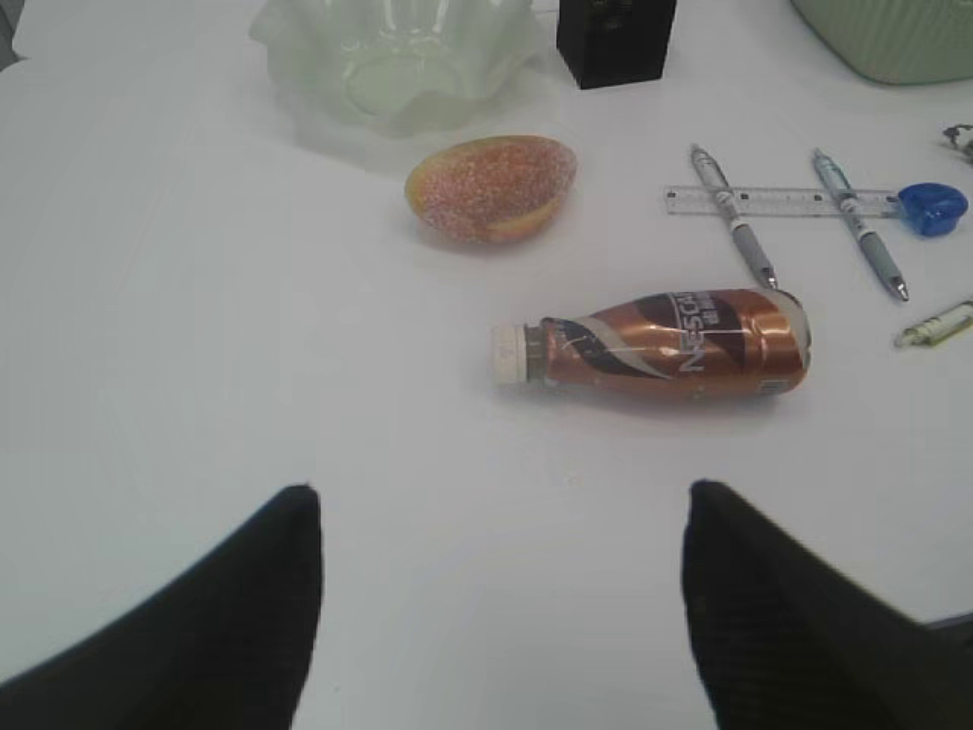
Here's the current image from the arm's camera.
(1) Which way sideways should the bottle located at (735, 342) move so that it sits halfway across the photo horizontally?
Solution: left
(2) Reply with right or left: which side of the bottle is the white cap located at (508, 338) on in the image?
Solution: left
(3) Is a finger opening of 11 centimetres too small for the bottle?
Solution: no
